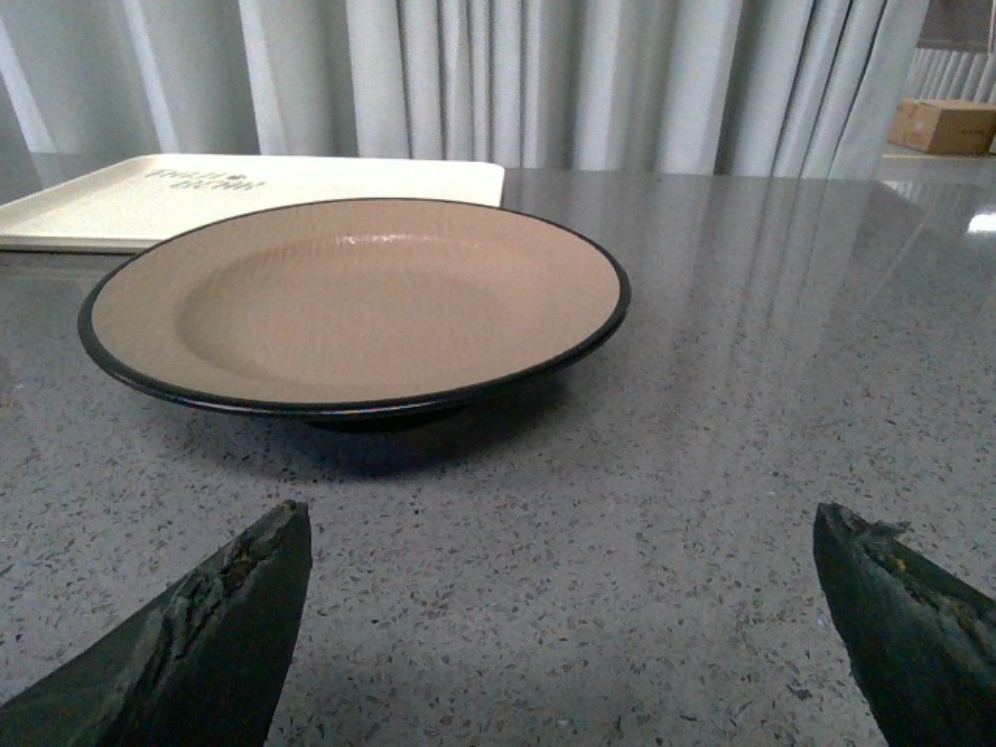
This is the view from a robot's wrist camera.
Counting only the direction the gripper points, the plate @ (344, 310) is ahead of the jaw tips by 8 in.
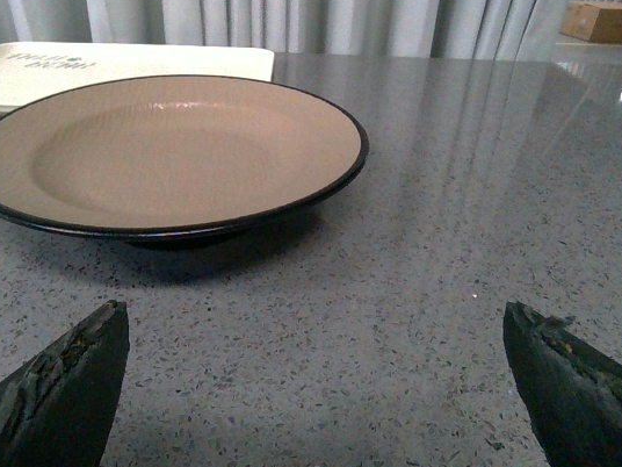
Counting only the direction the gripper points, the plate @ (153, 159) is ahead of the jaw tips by 8 in.
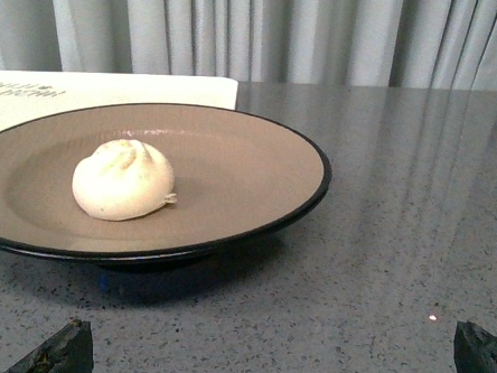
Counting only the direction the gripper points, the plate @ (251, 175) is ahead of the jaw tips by 8 in.
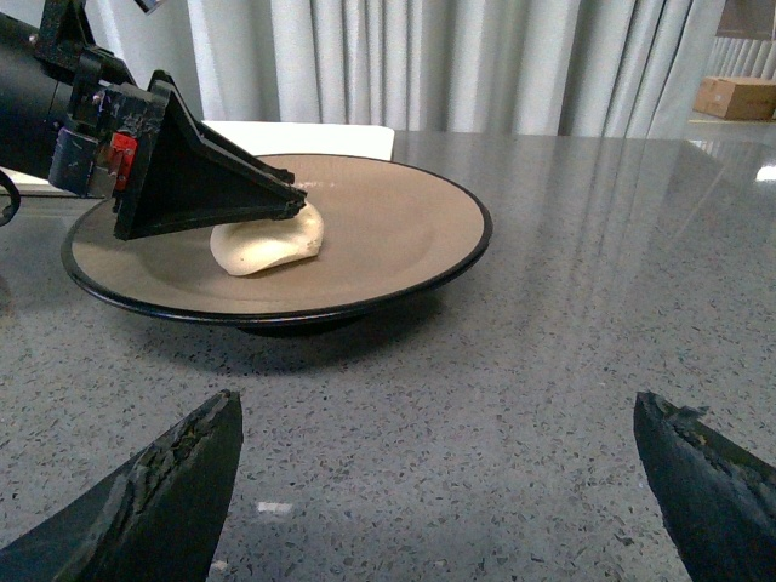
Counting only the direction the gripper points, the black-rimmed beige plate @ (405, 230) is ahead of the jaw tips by 8 in.
